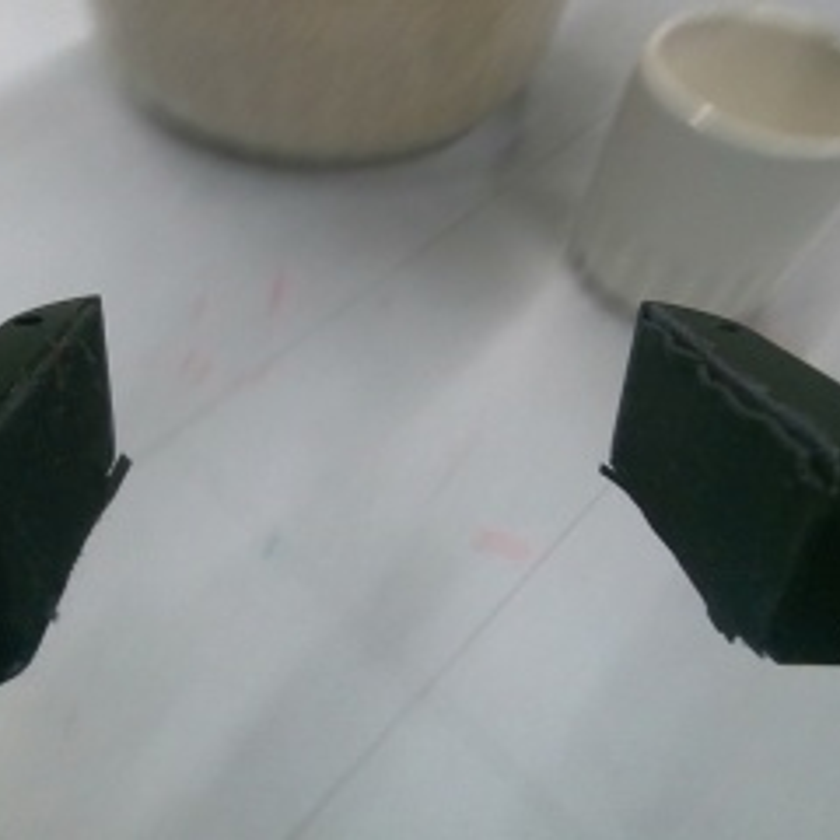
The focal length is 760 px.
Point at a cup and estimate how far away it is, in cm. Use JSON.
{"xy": [743, 148], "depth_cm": 17.8}
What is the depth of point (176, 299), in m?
0.235
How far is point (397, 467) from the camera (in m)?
0.205
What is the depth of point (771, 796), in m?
0.161
